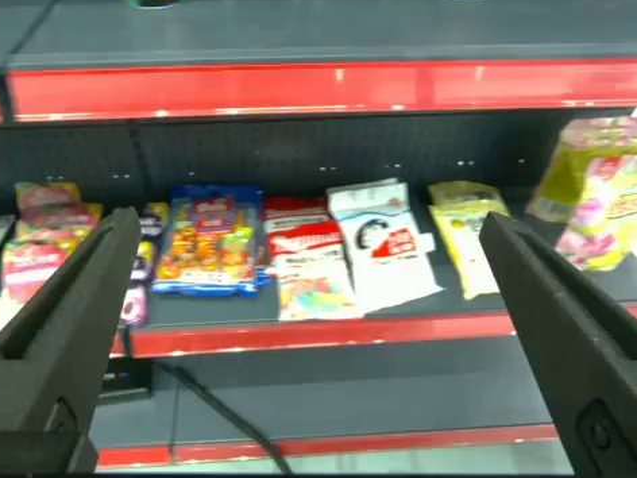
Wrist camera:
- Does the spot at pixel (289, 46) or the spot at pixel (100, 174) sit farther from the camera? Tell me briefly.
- It would be the spot at pixel (100, 174).
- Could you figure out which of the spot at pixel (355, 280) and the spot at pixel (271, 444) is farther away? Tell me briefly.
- The spot at pixel (271, 444) is the more distant one.
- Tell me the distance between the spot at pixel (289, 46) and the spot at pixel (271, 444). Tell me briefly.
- Looks like 79.9 cm.
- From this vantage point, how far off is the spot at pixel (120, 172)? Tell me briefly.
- The depth is 77.1 cm.
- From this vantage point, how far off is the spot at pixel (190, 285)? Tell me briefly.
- Roughly 65.5 cm from the viewpoint.
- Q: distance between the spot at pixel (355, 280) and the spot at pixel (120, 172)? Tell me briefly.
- Estimated: 45.8 cm.
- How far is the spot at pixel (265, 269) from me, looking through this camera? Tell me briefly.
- I'd estimate 70.7 cm.
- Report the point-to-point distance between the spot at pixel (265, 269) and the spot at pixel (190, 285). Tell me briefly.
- 12.0 cm or so.
